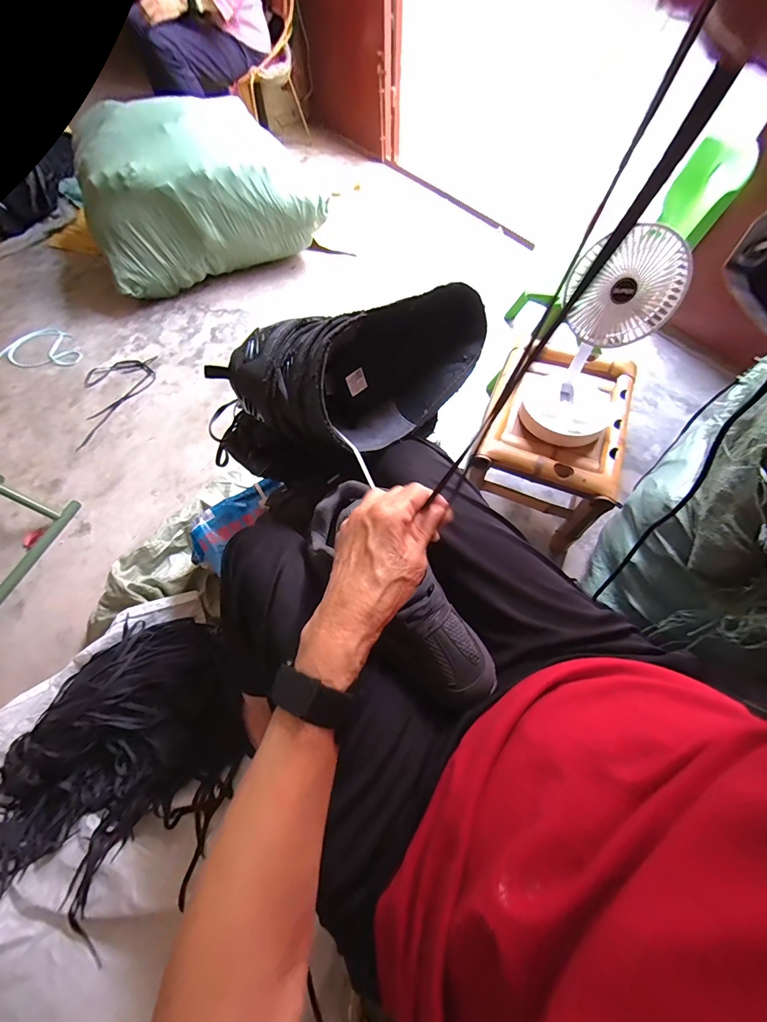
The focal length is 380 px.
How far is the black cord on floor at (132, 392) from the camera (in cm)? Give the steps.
Endpoints: (76, 449), (156, 375)
True size ≈ 32.4 cm
Size in pixels = √((156 − 76)² + (449 − 375)²) = 109 px
Distance from the camera = focal length × true size / size in pixels = 380 × 32.4 / 109 = 113.0 cm
